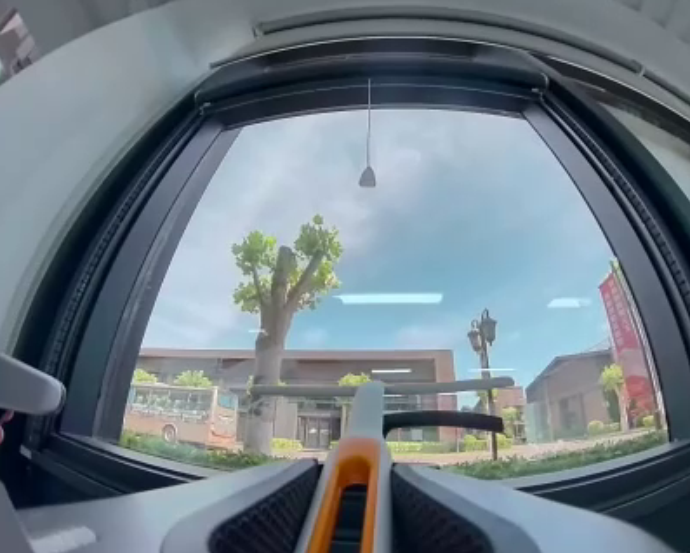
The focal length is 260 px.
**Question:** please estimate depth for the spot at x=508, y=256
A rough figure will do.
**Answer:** The camera is 0.34m from the spot at x=508, y=256.

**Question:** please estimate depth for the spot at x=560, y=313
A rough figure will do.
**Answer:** The camera is 0.28m from the spot at x=560, y=313.

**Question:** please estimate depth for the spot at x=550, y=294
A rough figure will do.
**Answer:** The camera is 0.30m from the spot at x=550, y=294.

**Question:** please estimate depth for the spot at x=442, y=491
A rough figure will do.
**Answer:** The camera is 0.06m from the spot at x=442, y=491.

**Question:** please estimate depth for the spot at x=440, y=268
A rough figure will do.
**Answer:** The camera is 0.35m from the spot at x=440, y=268.

